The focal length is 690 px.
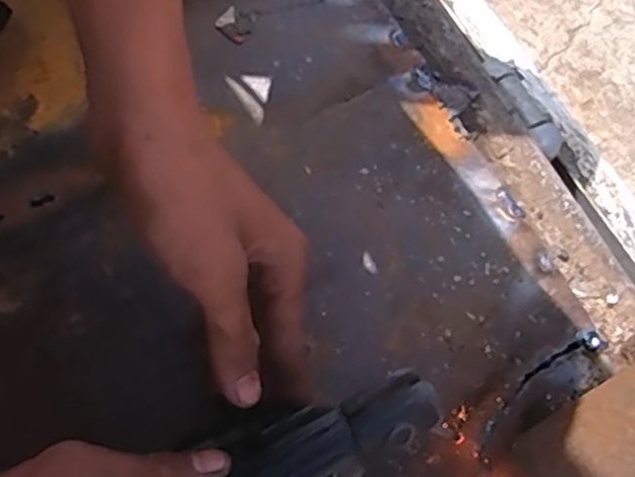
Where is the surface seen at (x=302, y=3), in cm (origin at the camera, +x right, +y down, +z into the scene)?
(-0.9, -16.0, 48.1)

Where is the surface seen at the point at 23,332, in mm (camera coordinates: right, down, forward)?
(-162, 53, 395)

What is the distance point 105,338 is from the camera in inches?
15.34

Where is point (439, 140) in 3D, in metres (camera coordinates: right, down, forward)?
(0.076, -0.060, 0.427)

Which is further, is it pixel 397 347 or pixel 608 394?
pixel 397 347

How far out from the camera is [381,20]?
47.2 cm

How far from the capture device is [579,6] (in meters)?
2.021

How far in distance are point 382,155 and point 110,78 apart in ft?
0.631

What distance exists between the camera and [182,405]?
36.1cm

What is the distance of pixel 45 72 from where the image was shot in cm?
47.7

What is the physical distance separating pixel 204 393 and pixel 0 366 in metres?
0.117

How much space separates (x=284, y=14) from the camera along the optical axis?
1.562ft

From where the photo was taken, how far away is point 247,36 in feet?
1.534

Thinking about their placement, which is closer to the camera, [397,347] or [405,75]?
[397,347]

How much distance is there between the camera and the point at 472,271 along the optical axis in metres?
0.385

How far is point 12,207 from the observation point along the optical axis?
1.423 feet

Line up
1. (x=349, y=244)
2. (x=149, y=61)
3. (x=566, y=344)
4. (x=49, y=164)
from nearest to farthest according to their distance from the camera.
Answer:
1. (x=149, y=61)
2. (x=566, y=344)
3. (x=349, y=244)
4. (x=49, y=164)

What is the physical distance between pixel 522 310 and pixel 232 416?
16.4cm

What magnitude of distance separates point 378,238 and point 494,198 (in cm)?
7.4

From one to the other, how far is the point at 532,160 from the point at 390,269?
0.399ft

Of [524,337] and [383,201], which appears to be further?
[383,201]

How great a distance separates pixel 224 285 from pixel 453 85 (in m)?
0.257

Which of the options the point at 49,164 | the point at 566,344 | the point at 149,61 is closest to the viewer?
the point at 149,61
